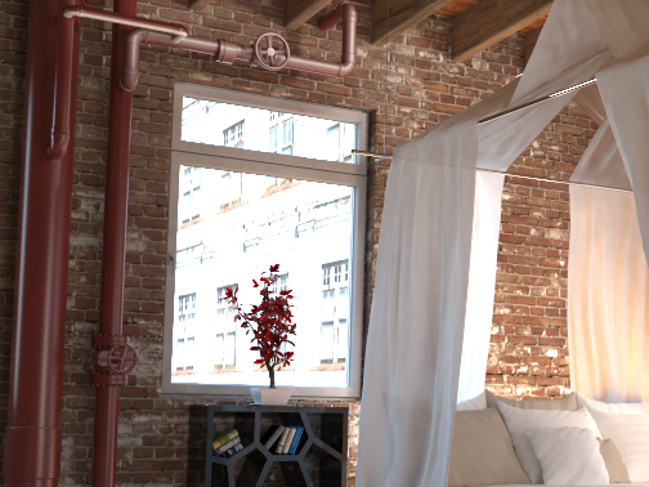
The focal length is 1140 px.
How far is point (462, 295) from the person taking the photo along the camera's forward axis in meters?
4.83

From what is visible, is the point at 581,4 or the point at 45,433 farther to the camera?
the point at 45,433

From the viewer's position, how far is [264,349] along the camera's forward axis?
250 inches

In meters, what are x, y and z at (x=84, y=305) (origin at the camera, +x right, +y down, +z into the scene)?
(-1.28, 0.34, 6.20)

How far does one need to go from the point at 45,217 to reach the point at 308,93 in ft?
6.08

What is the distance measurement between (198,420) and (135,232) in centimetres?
109

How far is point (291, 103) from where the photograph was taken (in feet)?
22.8

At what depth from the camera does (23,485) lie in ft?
18.6

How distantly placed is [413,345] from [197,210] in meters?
1.96

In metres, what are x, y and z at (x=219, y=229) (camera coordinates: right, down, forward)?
(-0.60, -0.07, 6.68)

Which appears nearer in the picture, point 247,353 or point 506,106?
point 506,106

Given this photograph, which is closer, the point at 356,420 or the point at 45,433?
the point at 45,433

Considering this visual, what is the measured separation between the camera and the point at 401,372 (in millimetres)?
5220

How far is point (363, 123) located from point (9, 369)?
102 inches

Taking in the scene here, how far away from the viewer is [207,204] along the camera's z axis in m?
6.67

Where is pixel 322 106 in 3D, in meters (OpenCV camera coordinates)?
(-0.01, -0.83, 7.04)

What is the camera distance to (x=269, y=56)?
6341 millimetres

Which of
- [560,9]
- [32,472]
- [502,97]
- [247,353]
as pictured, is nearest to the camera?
[560,9]

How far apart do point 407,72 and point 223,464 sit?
9.00 feet

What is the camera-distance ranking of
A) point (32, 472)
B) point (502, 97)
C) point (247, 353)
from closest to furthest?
1. point (502, 97)
2. point (32, 472)
3. point (247, 353)

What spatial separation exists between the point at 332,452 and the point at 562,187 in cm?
256

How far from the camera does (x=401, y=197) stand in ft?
17.7

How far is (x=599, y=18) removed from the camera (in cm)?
448
